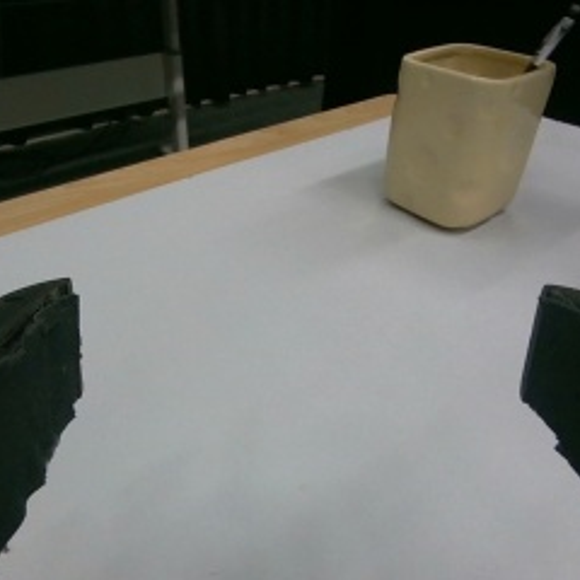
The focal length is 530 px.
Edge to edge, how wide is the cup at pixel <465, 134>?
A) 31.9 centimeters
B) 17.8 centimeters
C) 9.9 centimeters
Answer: C
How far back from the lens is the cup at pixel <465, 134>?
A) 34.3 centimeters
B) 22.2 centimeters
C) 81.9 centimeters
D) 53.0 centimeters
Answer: A
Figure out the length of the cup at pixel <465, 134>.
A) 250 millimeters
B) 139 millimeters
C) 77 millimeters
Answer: B
